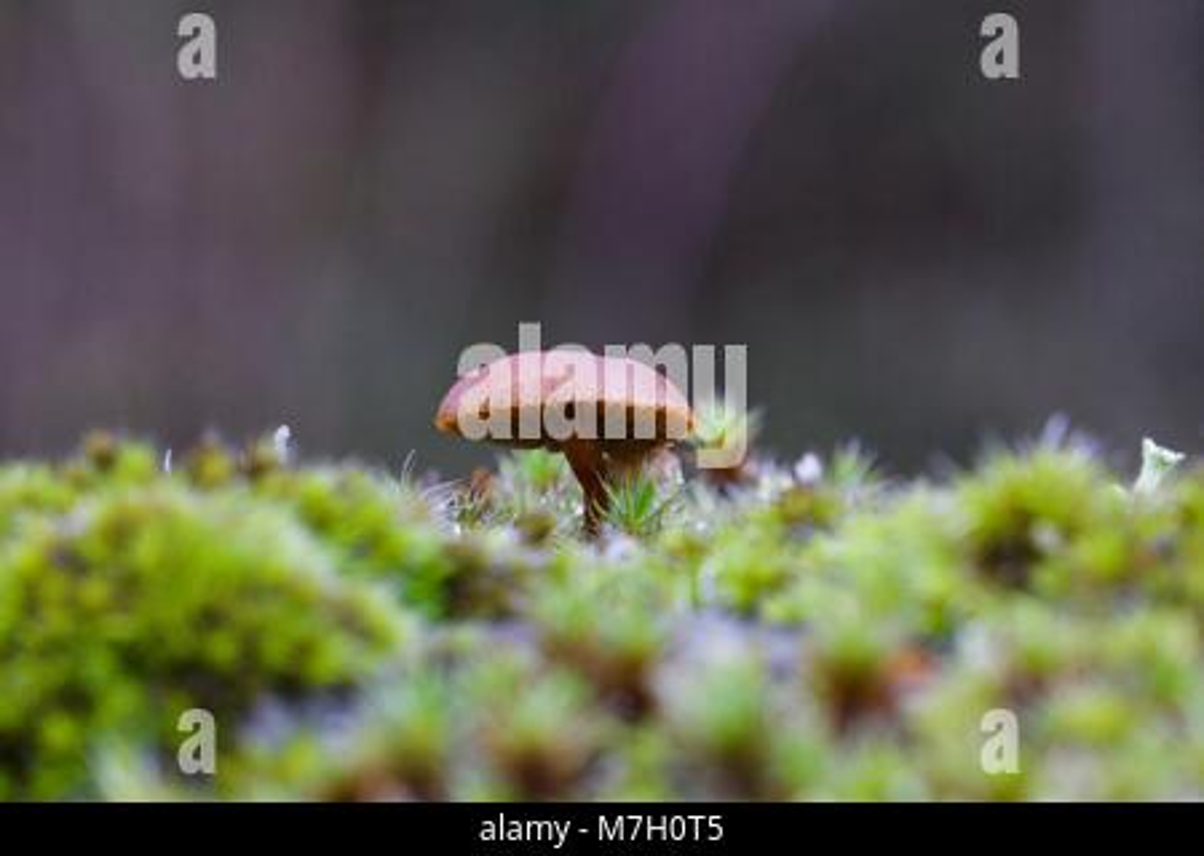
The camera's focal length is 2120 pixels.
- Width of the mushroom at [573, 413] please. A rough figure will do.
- About 2 centimetres.
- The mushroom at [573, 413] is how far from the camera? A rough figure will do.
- It's 17 centimetres away.
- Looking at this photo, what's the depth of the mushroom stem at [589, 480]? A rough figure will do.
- Roughly 18 centimetres from the viewpoint.
